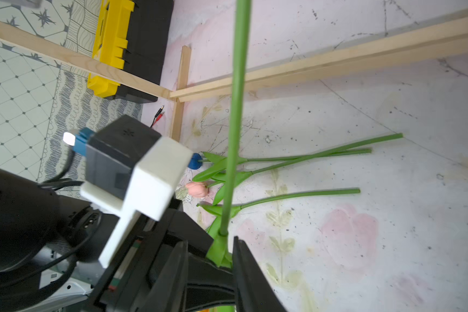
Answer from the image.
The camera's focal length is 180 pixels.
Report the distance the stem at (395, 136) lies ahead of the fingertips along the gripper's heading. Answer in cm. Tell me briefly.
Something like 12 cm.
How far left or right of the fingertips is the stem at (395, 136), in cm? Reply in plain English.
20 cm to the right to line up with the stem at (395, 136).
How far ahead, along the approach direction, is the pink tulip at (196, 188) from the gripper fingers, in cm? Tell me briefly.
23 cm along the approach axis.
Would you say the pink tulip at (196, 188) is left or right of the gripper? Tell me briefly.
Left, I think.
